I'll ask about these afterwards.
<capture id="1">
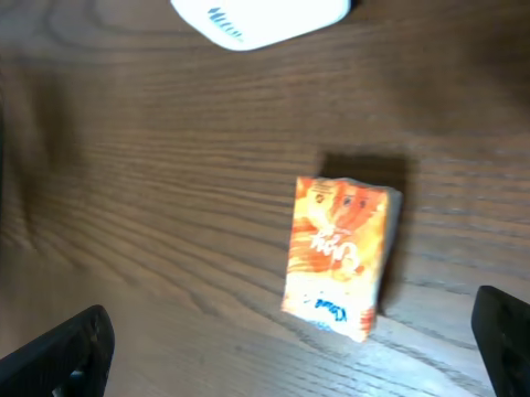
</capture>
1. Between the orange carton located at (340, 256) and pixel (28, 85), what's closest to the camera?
the orange carton located at (340, 256)
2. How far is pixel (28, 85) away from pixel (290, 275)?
40 cm
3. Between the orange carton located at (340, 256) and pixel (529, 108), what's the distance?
11 cm
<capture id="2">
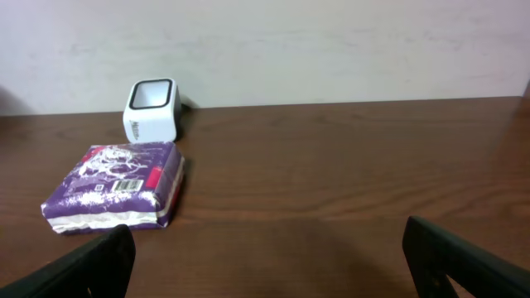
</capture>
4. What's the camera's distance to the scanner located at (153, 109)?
46 cm
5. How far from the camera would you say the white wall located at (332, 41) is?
54 cm
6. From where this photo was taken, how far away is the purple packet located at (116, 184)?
30 cm
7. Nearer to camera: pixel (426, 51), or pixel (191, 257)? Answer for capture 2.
pixel (191, 257)
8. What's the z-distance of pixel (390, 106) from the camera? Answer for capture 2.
58 cm
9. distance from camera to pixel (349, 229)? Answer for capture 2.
30 cm
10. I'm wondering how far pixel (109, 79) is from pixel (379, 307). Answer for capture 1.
29 cm
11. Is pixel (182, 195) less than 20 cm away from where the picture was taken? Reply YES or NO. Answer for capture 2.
NO
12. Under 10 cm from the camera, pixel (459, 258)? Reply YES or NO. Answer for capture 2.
YES
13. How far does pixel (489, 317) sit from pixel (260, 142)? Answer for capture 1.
17 cm
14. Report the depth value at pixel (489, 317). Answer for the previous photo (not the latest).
8 cm
